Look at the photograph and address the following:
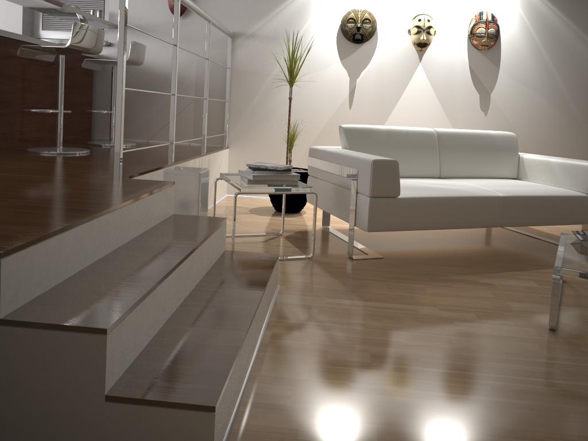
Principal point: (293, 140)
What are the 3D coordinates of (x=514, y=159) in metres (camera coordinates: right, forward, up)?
(1.64, 3.74, -0.14)

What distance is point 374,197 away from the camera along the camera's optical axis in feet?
8.72

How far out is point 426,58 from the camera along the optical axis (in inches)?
174

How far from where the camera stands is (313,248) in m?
2.77

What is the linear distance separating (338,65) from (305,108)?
19.0 inches

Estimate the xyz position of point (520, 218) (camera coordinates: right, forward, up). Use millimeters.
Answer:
(1347, 2990, -466)

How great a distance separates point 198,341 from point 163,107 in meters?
3.51

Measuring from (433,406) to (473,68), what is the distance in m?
3.50

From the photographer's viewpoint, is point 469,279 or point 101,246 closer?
point 101,246

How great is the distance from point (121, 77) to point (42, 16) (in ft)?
10.4

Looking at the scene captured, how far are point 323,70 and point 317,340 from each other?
120 inches

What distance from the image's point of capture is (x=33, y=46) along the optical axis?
10.5ft

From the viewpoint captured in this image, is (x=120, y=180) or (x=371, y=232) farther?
(x=371, y=232)

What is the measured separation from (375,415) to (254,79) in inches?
139

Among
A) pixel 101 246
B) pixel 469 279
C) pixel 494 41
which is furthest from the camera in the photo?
pixel 494 41

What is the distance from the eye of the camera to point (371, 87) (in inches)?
177

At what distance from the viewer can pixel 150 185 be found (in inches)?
85.7

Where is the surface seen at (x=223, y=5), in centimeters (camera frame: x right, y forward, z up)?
(-64, 456, 122)

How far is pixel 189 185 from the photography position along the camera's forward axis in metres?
2.50

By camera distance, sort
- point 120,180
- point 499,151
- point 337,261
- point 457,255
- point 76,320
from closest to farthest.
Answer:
1. point 76,320
2. point 120,180
3. point 337,261
4. point 457,255
5. point 499,151

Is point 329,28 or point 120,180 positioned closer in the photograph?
point 120,180

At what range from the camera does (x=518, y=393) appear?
1495 millimetres

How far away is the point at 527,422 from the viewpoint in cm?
135
